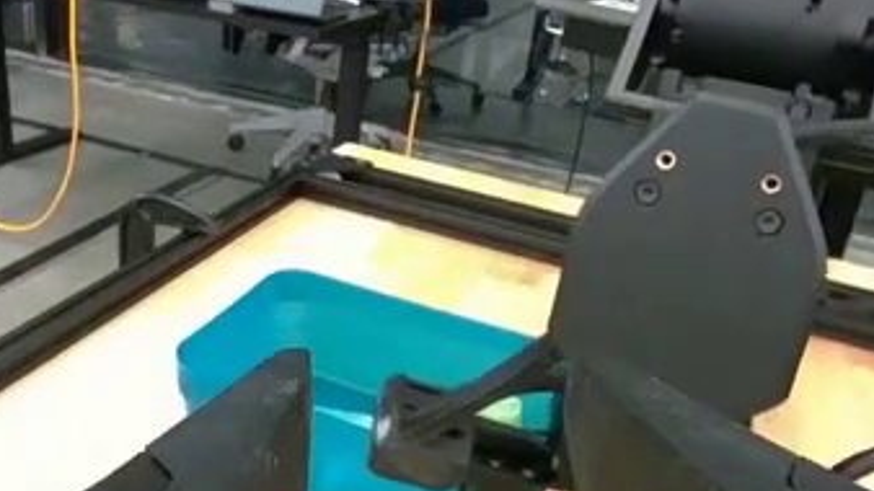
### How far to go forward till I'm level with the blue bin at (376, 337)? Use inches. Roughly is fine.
Around 14 inches to go.

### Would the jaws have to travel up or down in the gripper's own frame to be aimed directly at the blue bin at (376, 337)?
It's down.

